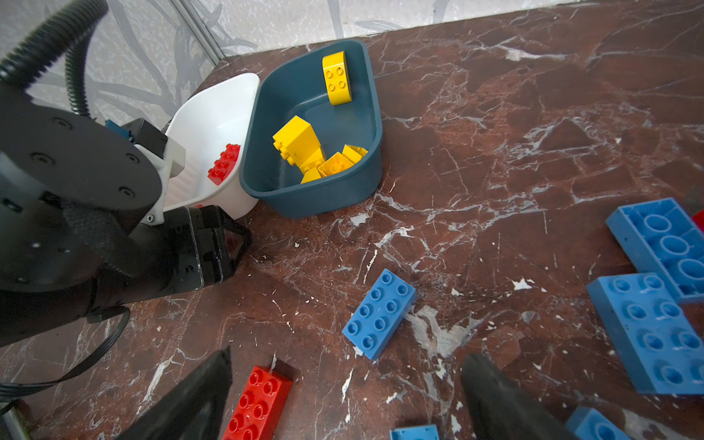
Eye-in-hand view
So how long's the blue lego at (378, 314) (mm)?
62 mm.

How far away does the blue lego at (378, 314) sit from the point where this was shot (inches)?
Approximately 8.1 in.

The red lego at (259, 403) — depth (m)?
That's 0.199 m.

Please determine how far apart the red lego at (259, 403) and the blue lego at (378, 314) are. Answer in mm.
117 mm or so.

